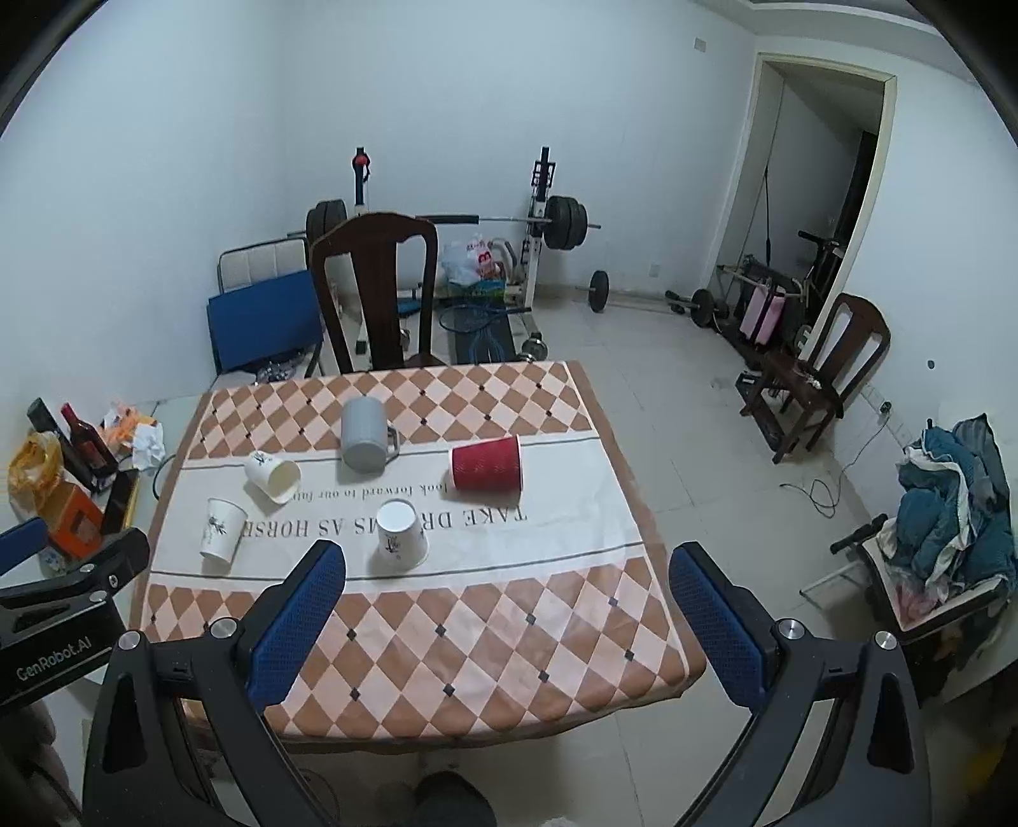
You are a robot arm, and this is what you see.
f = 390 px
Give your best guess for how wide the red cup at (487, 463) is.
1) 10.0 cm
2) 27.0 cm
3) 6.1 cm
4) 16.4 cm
1
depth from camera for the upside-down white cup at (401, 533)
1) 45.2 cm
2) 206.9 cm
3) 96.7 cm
1
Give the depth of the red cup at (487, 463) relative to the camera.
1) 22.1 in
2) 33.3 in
1
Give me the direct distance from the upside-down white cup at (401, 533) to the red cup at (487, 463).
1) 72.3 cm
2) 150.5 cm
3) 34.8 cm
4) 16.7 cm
4
